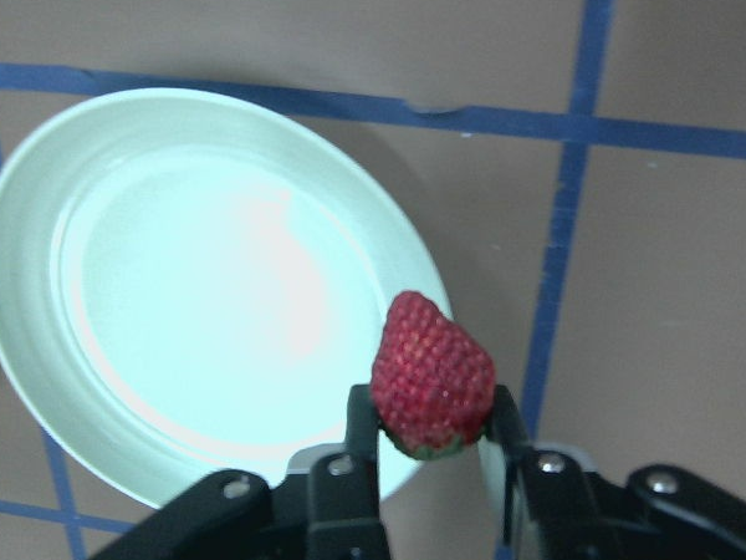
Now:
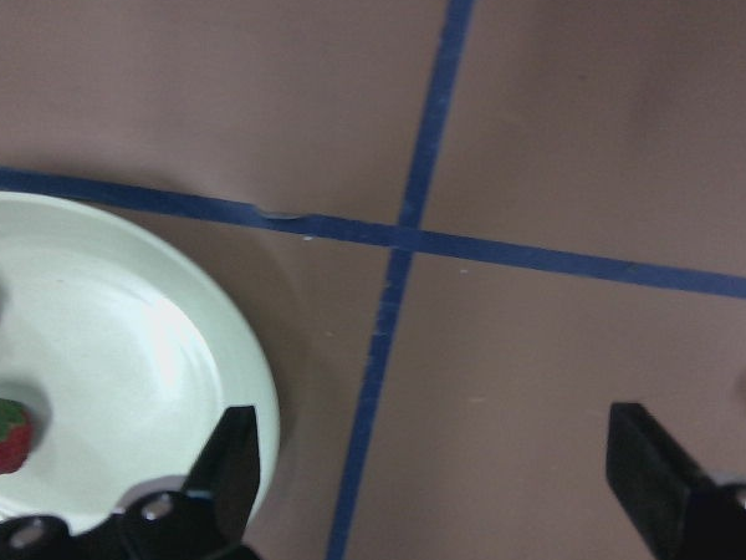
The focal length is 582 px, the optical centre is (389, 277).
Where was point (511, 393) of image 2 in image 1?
[711, 316]
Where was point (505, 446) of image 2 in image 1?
[700, 379]
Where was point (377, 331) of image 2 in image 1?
[551, 243]
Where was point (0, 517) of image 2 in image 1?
[166, 443]
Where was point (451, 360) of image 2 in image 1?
[638, 275]
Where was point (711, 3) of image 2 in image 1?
out of view
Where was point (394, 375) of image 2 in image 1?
[570, 294]
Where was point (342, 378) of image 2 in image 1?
[510, 299]
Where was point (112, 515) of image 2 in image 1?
on the gripper
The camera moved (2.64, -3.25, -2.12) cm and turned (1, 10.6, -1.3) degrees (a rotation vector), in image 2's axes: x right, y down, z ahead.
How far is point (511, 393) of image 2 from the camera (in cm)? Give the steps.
Same point in image 1: (711, 316)
Lens distortion: small
With the camera's turn undone = (711, 316) rotated by (-1, -10.6, 1.3) degrees = (581, 328)
Disparity in x = 581 - 511 = 70 px
Pixels from centre = 581 - 389 = 192 px
Depth = (focal length · move right - pixels from centre · move ahead) / disparity = (582 · 2.64 - 192 · (-2.12)) / 70 = (1536.48 - (-407.04)) / 70 = 1943.52 / 70 = 27.8 cm
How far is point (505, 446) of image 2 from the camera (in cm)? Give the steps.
Same point in image 1: (700, 379)
Lens distortion: small
With the camera's turn undone = (700, 379) rotated by (-1, -10.6, 1.3) degrees = (571, 387)
Disparity in x = 571 - 505 = 66 px
Pixels from centre = 571 - 389 = 182 px
Depth = (focal length · move right - pixels from centre · move ahead) / disparity = (582 · 2.64 - 182 · (-2.12)) / 66 = (1536.48 - (-385.84)) / 66 = 1922.32 / 66 = 29.1 cm
